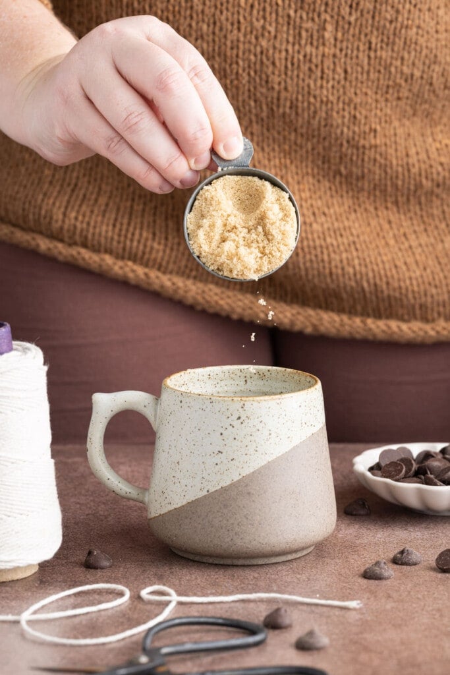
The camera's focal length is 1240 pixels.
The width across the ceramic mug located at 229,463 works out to 12.5 cm.
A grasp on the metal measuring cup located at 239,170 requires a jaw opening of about 5.6 cm.
